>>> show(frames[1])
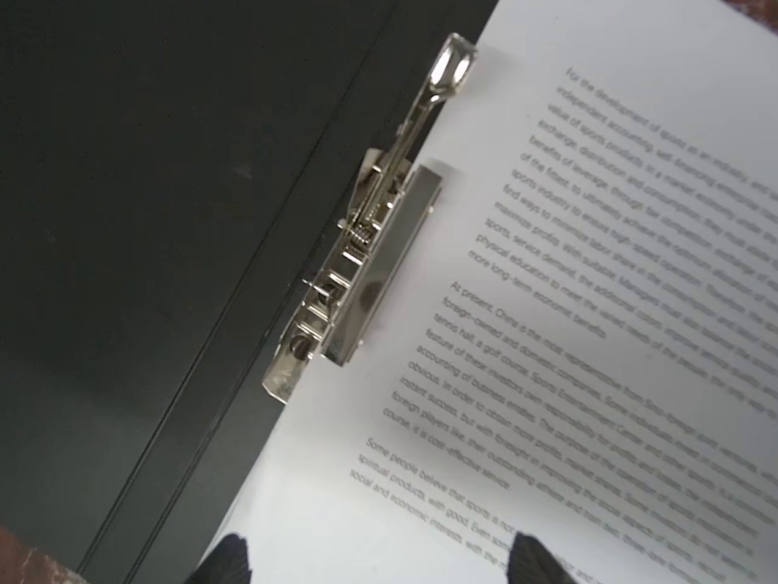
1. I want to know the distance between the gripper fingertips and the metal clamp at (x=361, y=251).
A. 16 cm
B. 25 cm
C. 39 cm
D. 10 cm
D
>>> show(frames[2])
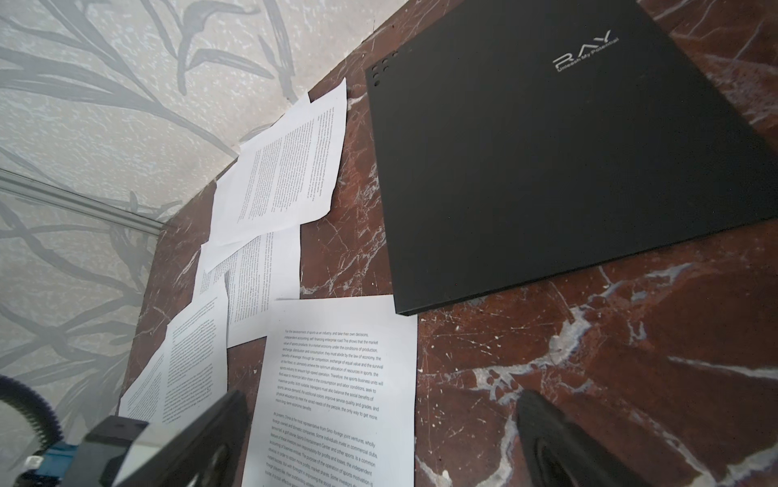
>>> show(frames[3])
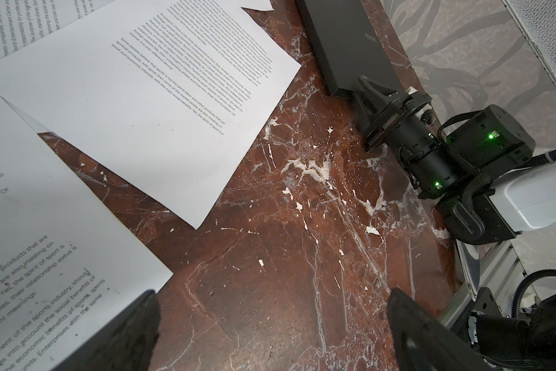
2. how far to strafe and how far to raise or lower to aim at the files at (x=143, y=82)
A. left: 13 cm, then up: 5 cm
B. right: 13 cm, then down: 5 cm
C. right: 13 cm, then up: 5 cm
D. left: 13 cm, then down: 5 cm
A
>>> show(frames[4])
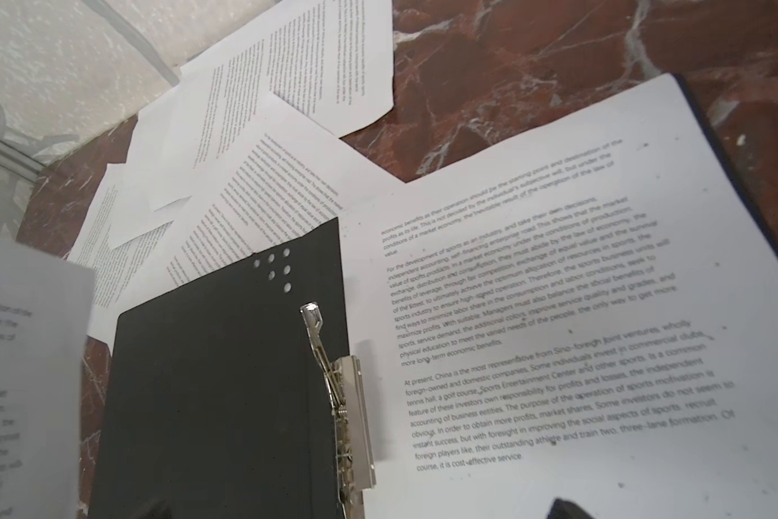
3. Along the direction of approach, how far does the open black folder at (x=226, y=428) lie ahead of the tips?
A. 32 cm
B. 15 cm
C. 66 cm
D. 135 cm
B
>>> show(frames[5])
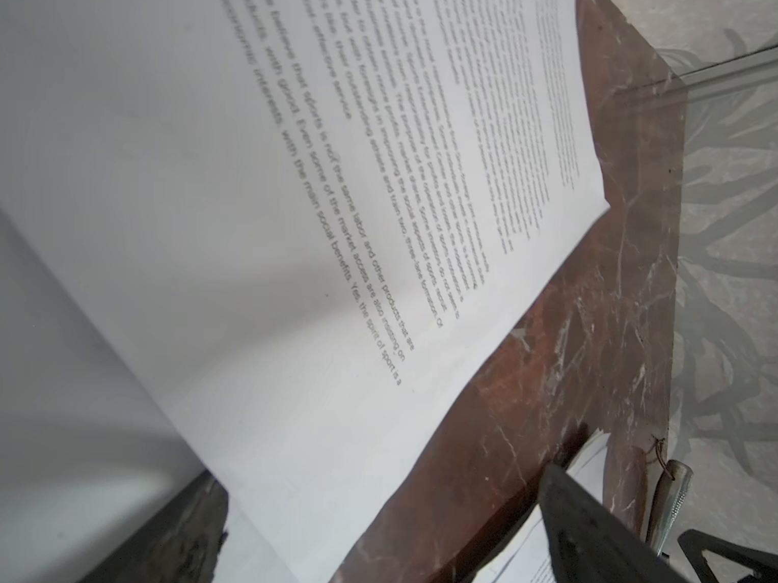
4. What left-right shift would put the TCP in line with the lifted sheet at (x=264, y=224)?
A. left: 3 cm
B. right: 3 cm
A
